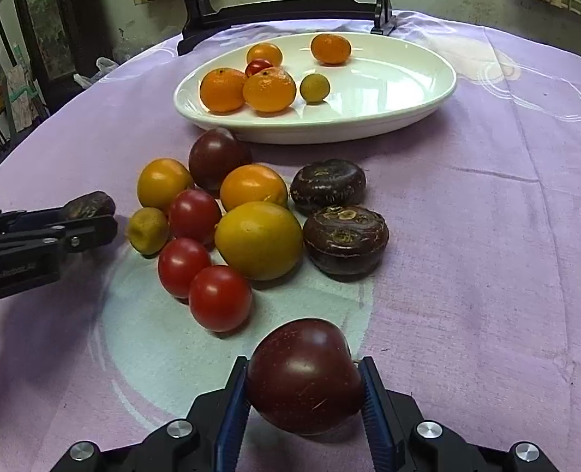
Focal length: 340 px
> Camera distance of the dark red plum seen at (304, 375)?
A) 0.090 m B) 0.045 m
A)
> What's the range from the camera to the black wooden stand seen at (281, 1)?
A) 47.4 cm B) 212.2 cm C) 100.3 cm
A)
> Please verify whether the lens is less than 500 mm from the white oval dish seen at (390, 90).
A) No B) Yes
B)
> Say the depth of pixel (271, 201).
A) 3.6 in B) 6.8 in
B)
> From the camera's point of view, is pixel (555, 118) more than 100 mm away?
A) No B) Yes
B)
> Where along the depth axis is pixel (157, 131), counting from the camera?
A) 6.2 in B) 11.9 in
B)
